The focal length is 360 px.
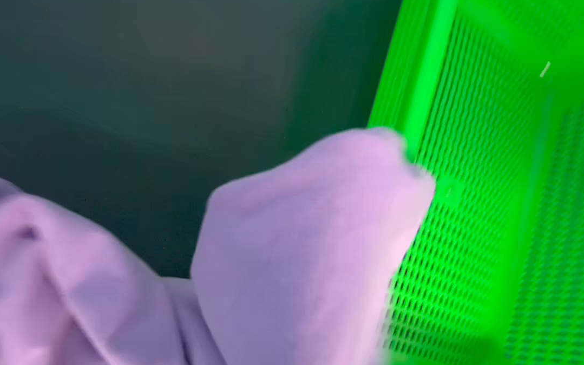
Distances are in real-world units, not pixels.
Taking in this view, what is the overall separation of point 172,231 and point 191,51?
10.9 cm

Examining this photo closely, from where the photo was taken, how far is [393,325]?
0.30 metres

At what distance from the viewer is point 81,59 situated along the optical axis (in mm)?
212

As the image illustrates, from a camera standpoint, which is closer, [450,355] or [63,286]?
[63,286]

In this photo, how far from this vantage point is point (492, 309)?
34.2 centimetres

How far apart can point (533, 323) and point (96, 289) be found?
355 mm

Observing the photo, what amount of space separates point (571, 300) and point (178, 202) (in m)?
0.33

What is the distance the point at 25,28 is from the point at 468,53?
327 millimetres

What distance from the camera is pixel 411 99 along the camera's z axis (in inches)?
7.60

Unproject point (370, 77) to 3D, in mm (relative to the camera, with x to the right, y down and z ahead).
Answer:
(62, -77, 292)

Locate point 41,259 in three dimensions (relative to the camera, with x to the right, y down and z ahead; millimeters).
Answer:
(-109, 31, 156)

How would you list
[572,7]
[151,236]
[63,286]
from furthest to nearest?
[572,7] > [151,236] > [63,286]

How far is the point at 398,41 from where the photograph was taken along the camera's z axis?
268 mm

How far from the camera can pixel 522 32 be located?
34.2 cm

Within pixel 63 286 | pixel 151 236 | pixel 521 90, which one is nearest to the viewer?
pixel 63 286

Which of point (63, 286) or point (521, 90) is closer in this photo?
point (63, 286)

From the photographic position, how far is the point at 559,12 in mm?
317

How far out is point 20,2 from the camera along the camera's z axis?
200mm

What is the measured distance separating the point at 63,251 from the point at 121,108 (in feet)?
0.32

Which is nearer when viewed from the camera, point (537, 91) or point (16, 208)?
point (16, 208)

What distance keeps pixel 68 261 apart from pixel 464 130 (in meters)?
0.31

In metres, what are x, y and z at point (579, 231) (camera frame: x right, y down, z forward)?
(0.253, 0.041, 0.320)

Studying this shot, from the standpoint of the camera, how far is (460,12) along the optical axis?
0.32 meters
